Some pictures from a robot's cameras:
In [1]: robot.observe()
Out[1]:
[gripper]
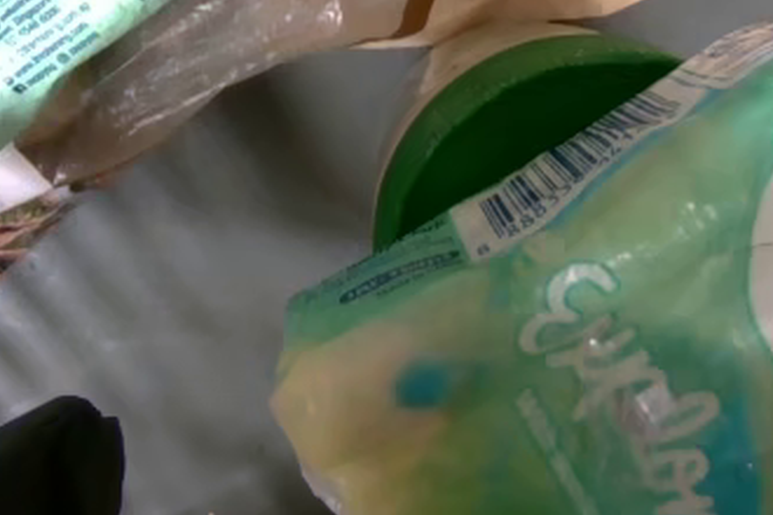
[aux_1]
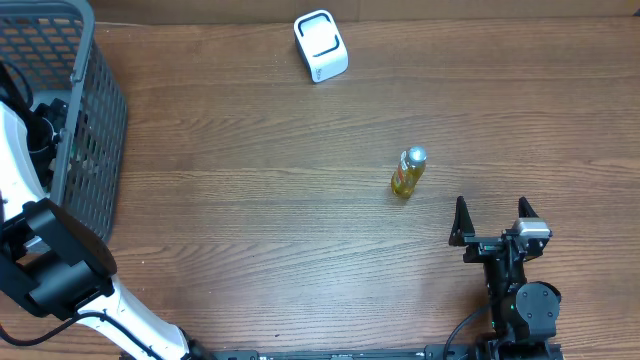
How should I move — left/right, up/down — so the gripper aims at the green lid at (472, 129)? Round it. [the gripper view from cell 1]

Right by 0 cm, up by 3 cm

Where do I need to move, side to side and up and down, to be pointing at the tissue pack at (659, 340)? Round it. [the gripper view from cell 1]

Right by 2 cm, up by 2 cm

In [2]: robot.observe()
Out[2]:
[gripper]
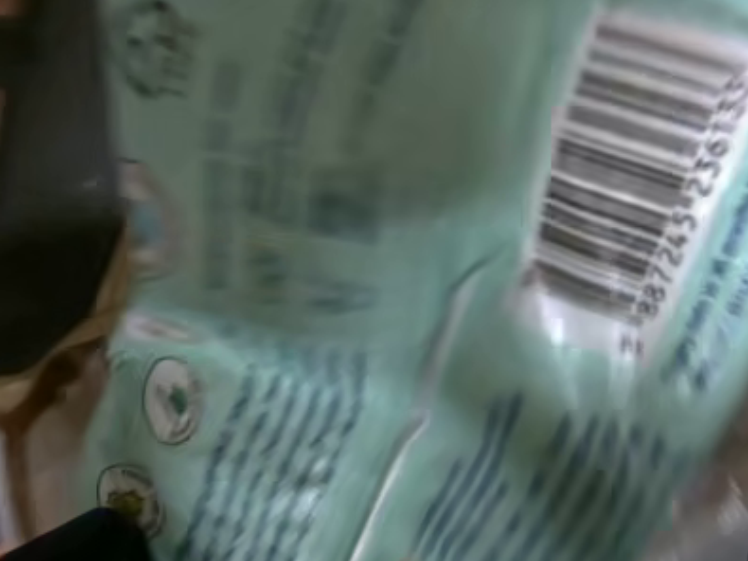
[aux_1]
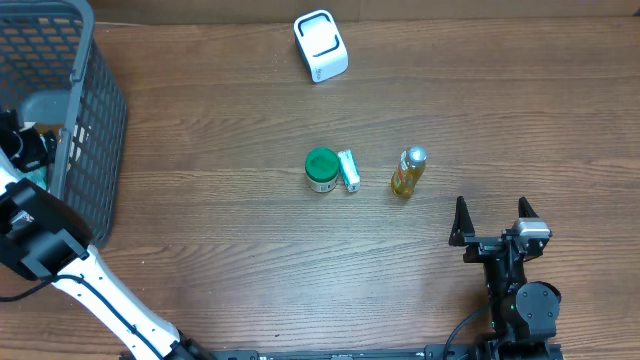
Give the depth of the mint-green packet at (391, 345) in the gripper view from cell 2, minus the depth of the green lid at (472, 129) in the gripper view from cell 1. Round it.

-3 cm

